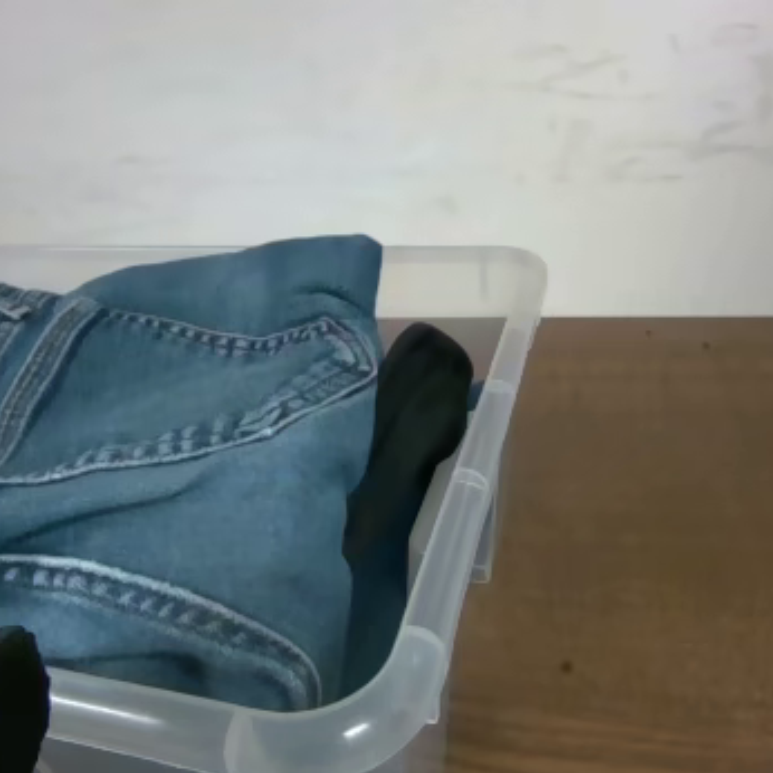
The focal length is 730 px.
TCP centering move for the container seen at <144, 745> (inches)	left: 2, then down: 2
fingertips → the jeans seen at <65, 465> (inches)	7
the container offset from the jaw tips along pointing direction (inches)	1
lateral correction for the black garment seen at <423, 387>	right
TCP to the black garment along tool axis (inches)	7
